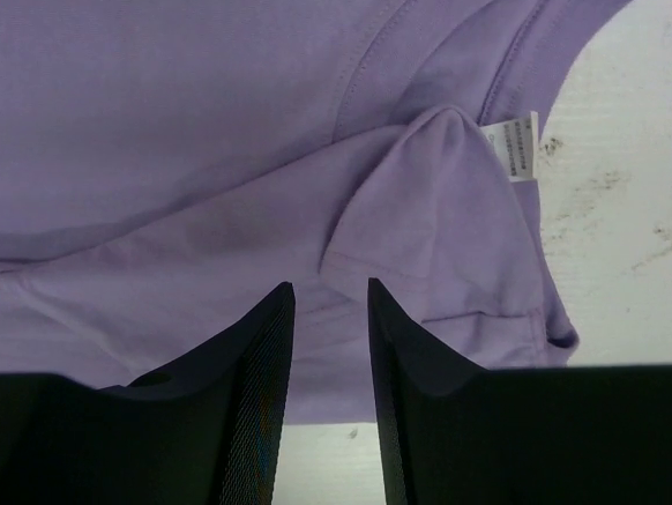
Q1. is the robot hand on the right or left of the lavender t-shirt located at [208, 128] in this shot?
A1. right

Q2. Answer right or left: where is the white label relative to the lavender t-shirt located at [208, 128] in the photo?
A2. right

